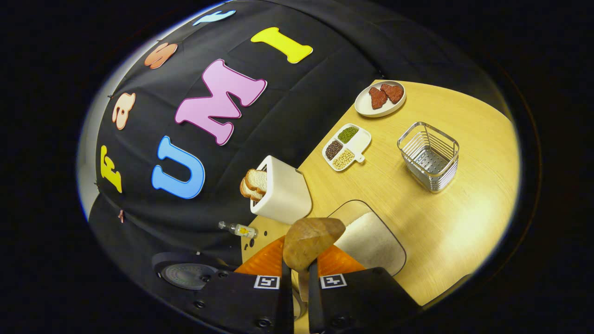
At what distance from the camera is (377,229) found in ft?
0.79

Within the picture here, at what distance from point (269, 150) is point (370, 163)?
0.44 m

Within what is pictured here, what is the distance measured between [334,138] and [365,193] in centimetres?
27.1

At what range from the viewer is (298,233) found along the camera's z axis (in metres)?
0.09

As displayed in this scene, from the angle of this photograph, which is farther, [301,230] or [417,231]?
[417,231]

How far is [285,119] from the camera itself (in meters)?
0.61

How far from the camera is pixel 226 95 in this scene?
478 mm

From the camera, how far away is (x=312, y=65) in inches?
20.87

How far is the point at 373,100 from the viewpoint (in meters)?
0.42

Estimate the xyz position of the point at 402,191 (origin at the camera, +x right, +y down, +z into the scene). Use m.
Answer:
(0.213, 0.048, 0.248)

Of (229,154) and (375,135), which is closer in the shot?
(375,135)

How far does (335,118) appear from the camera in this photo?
67.7 cm

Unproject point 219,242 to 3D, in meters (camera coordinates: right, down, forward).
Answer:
(-0.529, 0.547, 0.781)

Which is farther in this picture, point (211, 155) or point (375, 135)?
point (211, 155)

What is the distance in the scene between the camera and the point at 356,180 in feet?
1.20

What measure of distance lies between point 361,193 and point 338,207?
0.249 feet

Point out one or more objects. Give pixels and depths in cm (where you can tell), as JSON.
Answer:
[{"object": "small bottle", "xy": [239, 229], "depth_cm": 56.8}, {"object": "white toaster", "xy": [284, 190], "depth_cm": 39.0}, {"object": "rice container", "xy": [371, 241]}, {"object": "wire chopstick holder", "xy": [429, 155]}, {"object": "spoon", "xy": [310, 240], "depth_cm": 8.1}]

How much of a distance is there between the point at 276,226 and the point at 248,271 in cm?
51.4
